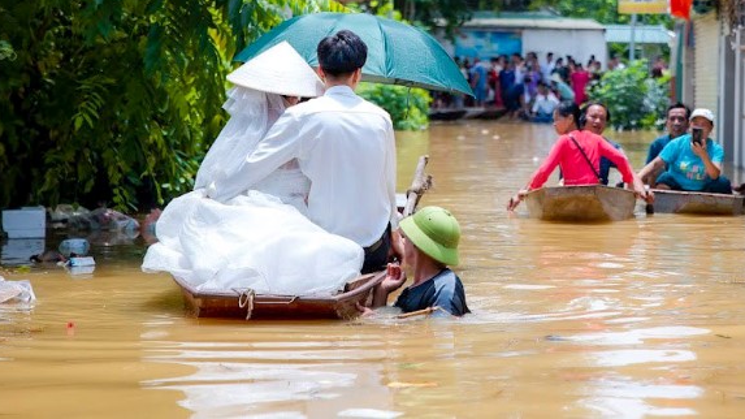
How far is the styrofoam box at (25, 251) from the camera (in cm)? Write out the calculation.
Endpoints: (0, 251), (45, 250)
Real size ≈ 35.9 cm
Size in pixels = sqrt((45 - 0)^2 + (251 - 250)^2) = 45 px
Focal length ≈ 1390 px
Distance from the camera = focal length * real size / size in pixels = 1390 * 35.9 / 45 = 1108.9 cm
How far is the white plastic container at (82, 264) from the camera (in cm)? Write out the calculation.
Endpoints: (64, 265), (95, 264)
Real size ≈ 22.6 cm
Size in pixels = sqrt((95 - 64)^2 + (265 - 264)^2) = 31 px
Distance from the camera = focal length * real size / size in pixels = 1390 * 22.6 / 31 = 1013.4 cm
